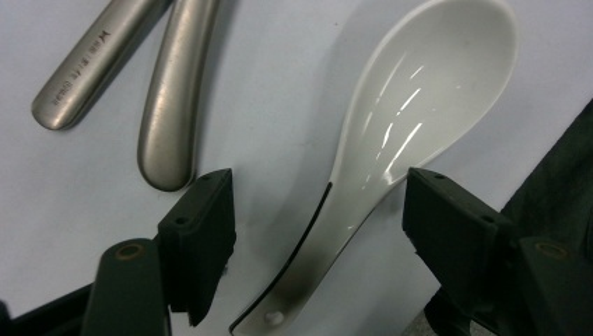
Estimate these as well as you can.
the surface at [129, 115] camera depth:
103 mm
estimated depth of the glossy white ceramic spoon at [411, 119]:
92 mm
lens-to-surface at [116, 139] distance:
104 mm
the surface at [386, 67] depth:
89 mm
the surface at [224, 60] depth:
102 mm
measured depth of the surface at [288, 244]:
113 mm
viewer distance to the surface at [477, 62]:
88 mm
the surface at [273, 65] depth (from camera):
103 mm
